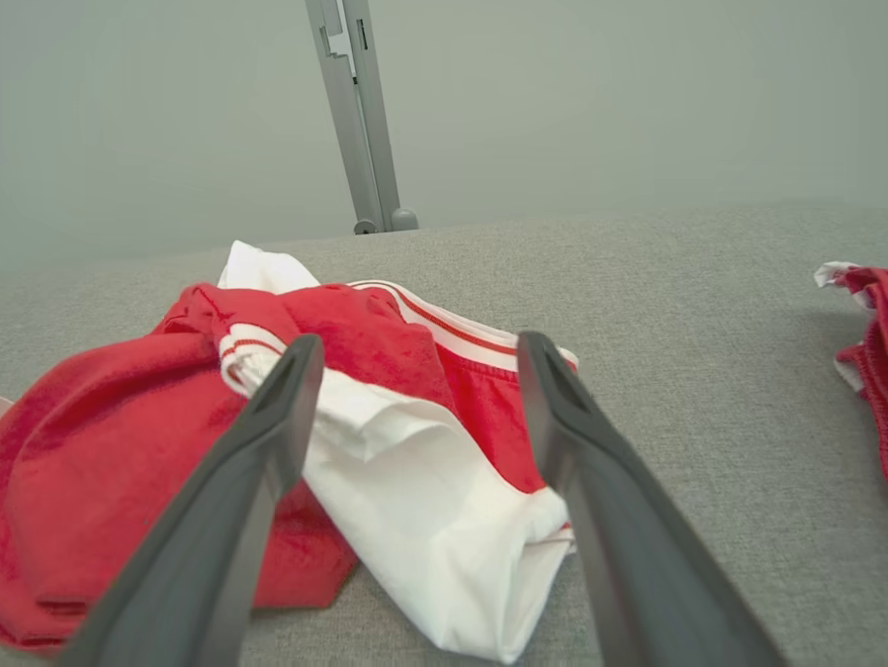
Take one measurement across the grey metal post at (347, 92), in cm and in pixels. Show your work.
Real size ≈ 7.3 cm
Edges: (328, 97), (381, 86)
Size in pixels = √((381 - 328)² + (97 - 86)²) = 54 px
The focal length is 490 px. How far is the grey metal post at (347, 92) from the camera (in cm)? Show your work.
Distance = focal length · real size / size in pixels = 490 · 7.3 / 54 = 66.2 cm
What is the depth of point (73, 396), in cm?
19.6
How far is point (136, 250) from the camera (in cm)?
81.4
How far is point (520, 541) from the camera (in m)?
0.158
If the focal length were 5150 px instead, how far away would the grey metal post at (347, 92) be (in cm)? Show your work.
Distance = focal length · real size / size in pixels = 5150 · 7.3 / 54 = 696.2 cm
